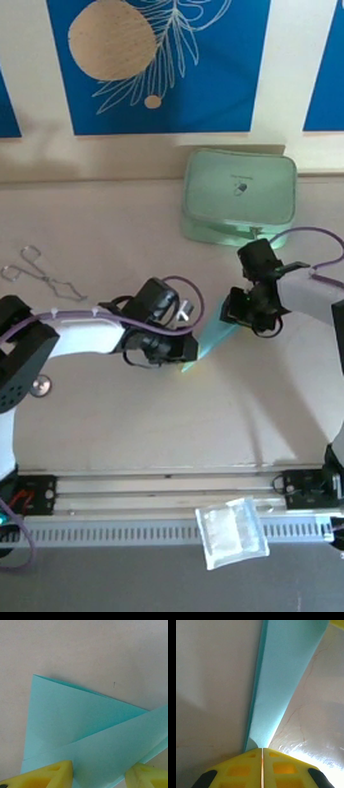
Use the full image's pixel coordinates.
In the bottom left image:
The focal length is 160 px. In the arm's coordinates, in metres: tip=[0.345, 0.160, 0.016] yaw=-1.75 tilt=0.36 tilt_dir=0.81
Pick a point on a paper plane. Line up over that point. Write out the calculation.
Paper plane: at (91, 728)
Going straight down, the gripper lands at: (100, 768)
Gap right in the picture ≈ -0.006 m
Gap up in the picture ≈ 0.024 m
Picture right, in the arm's axes = (cos(yaw), sin(yaw)) = (cos(-1.75), sin(-1.75)) = (-0.178, -0.984)
Picture up, in the arm's axes = (-sin(yaw), cos(yaw)) = (0.984, -0.178)
Move = gap right × picture right + gap up × picture up = -0.006 × (-0.178, -0.984) + 0.024 × (0.984, -0.178) = (0.025, 0.002) m
Goal = tip + move = (0.345, 0.160) + (0.025, 0.002) = (0.370, 0.162) m
Length of the move = √(0.025² + 0.002²) = 0.025 m
Already lined up (within 0.02 m)? 0.025 ≥ 0.02, so no
